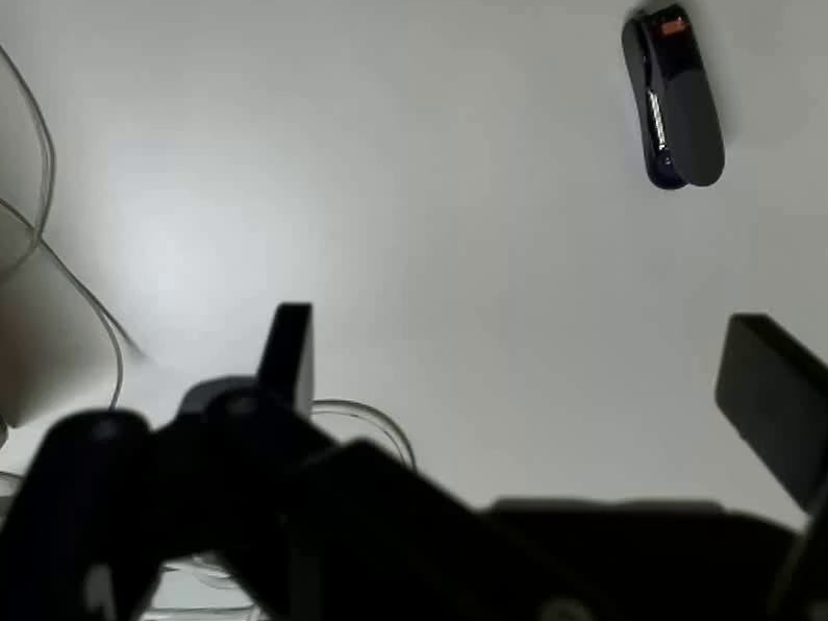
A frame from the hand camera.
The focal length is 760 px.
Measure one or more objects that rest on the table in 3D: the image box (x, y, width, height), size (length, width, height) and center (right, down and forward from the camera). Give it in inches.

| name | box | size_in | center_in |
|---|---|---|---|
| black stapler | [622, 3, 103, 187] | [4.9, 1.8, 2.0] | [7.1, -6.0, 21.4] |

